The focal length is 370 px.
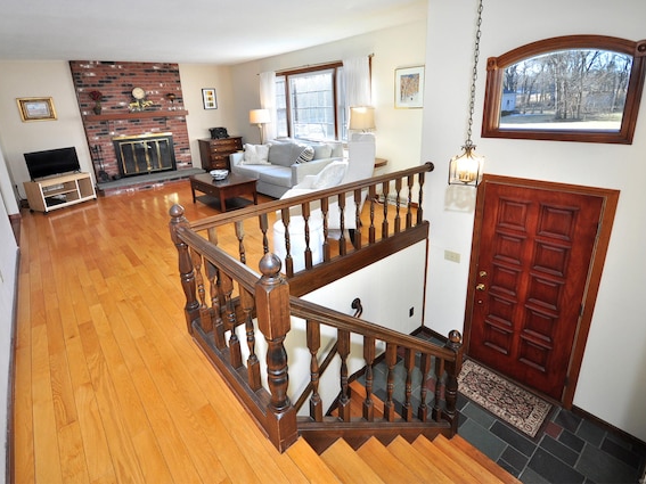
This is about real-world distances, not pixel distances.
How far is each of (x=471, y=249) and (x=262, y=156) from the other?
4.54 meters

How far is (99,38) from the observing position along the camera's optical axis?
479 cm

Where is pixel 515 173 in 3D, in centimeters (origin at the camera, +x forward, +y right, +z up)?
(324, 165, 59)

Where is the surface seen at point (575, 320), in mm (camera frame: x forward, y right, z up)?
(3216, 2151, -668)

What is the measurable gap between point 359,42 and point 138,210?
4316 mm

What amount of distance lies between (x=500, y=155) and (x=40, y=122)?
768cm

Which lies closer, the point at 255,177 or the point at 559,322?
the point at 559,322

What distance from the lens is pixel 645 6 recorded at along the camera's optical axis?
2.36 meters

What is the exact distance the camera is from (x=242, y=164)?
7126 millimetres

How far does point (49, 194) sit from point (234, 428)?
20.5 feet

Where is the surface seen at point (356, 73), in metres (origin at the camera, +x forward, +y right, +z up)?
(5.78, 0.51, 2.61)

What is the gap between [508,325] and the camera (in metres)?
3.70

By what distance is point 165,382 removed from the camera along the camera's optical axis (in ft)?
6.88

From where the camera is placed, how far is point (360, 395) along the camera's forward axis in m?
3.43

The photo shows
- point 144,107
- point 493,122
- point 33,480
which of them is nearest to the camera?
point 33,480

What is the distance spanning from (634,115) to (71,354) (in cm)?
402

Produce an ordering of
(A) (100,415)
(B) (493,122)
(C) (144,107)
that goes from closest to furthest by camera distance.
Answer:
(A) (100,415) < (B) (493,122) < (C) (144,107)

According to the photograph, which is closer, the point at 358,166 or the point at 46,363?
the point at 46,363

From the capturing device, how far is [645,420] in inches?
118

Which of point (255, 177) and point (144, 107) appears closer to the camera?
point (255, 177)

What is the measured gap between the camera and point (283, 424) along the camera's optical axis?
162 centimetres

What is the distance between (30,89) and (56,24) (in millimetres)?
3587

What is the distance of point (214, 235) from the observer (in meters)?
2.41
